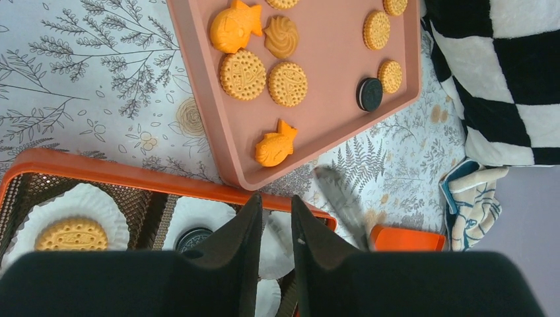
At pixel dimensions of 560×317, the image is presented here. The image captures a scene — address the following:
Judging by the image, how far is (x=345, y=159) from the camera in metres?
0.439

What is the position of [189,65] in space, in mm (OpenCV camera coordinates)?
(-86, -90, 263)

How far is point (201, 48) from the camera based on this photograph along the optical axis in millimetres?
236

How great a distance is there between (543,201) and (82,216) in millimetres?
904

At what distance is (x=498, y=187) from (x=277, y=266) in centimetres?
68.4

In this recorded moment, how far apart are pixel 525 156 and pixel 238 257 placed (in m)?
0.734

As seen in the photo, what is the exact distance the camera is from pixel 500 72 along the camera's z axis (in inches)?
16.58

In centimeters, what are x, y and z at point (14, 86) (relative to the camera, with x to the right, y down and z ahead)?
(-19.2, -5.4, 20.3)

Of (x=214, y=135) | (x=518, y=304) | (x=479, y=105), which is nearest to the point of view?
(x=518, y=304)

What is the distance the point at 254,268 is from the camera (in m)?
0.114

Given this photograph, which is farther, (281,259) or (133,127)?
(281,259)

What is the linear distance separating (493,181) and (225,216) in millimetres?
728

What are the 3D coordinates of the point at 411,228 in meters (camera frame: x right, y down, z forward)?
(0.289, 0.149, 0.627)

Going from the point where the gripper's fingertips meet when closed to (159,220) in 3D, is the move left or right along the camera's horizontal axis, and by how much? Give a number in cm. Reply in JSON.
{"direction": "left", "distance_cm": 10.3}

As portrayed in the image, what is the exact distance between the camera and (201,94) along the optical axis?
26.9cm

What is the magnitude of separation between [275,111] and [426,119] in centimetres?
37.7

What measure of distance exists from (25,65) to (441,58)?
0.576 metres

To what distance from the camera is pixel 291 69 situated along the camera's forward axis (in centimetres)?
30.6

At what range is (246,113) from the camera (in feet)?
0.979

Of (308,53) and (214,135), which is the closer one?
(214,135)

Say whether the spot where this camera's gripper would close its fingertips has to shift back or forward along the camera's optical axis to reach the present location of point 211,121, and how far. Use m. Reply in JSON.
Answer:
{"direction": "forward", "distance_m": 0.125}

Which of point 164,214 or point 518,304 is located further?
point 164,214

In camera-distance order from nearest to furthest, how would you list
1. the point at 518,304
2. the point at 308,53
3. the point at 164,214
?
the point at 518,304, the point at 164,214, the point at 308,53

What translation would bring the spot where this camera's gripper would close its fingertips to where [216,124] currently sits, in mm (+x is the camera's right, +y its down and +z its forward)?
(-59, -54, 120)

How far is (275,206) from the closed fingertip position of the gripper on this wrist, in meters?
0.155

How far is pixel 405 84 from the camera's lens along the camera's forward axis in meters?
0.455

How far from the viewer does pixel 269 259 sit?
14.88 inches
